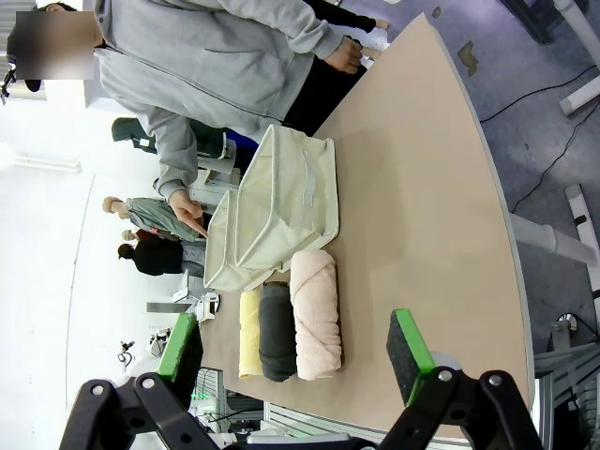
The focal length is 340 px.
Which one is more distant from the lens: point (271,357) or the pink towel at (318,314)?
Point (271,357) sits farther back.
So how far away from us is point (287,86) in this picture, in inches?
I'd estimate 29.4 in.
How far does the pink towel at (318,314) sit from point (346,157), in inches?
About 11.4 in, straight-line.
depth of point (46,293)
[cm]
That's 379.6 cm.
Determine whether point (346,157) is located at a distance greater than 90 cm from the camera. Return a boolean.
False
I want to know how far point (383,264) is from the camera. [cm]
It's 47.9 cm away.
